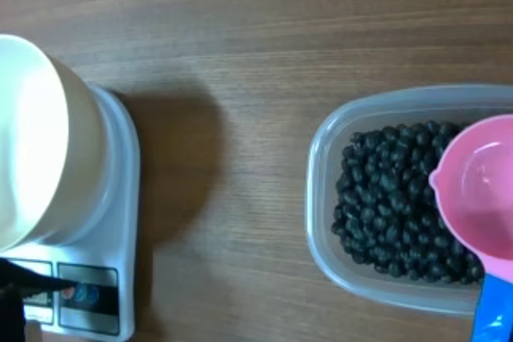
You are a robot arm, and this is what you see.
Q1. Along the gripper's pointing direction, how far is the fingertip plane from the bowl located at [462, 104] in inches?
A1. 7.8

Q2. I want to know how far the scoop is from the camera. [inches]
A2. 10.9

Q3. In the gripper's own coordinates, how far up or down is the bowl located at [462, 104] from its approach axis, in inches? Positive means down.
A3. 1.3

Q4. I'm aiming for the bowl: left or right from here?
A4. right

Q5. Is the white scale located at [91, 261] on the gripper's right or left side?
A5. left

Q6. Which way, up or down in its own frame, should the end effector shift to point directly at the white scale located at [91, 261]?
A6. down

